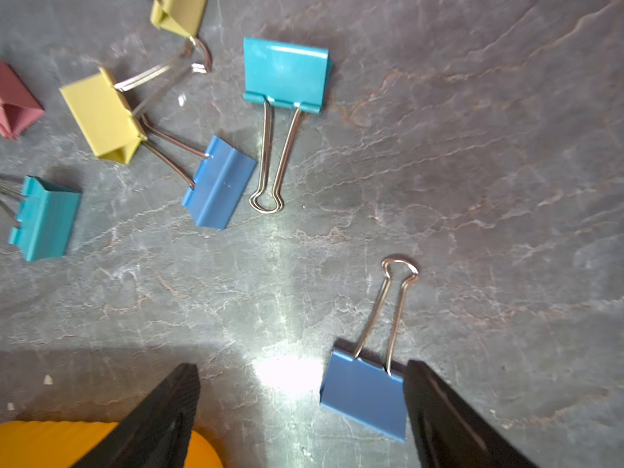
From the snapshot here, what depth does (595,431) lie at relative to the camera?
0.163m

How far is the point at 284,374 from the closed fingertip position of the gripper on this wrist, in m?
0.099

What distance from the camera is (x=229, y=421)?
0.628 feet

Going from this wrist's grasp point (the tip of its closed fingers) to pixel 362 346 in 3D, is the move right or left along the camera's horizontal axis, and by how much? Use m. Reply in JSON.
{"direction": "right", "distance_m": 0.038}

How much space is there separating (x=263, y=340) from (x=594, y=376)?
0.198 m

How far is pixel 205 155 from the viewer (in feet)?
0.567

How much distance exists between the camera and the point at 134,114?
0.170 m

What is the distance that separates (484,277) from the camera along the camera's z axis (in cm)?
16.4

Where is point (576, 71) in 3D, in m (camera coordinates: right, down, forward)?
(0.144, -0.083, 0.150)

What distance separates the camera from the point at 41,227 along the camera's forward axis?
17.7 cm

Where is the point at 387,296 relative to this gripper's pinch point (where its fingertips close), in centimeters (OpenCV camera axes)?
(5.3, -1.2, 7.7)

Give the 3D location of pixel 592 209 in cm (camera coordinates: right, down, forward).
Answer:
(15.5, -1.3, 15.5)

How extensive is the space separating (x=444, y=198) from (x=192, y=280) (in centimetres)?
17.7

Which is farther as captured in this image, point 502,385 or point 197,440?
point 197,440

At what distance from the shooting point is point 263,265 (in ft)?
0.593

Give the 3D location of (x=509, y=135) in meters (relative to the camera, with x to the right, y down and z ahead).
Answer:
(0.113, -0.053, 0.157)

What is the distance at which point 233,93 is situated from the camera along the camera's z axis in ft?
0.574

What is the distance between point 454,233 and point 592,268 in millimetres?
74

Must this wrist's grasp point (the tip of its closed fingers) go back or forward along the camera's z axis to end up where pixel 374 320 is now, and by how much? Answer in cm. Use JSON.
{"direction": "forward", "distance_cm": 7.8}

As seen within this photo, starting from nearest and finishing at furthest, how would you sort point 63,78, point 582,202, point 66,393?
point 582,202 → point 63,78 → point 66,393

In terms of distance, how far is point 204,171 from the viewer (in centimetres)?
17.0

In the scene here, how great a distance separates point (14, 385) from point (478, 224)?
38.6cm

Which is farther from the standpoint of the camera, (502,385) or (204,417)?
(204,417)

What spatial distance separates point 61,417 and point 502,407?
33.5 cm

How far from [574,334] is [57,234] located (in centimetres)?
35.0

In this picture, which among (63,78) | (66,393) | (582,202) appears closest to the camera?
(582,202)
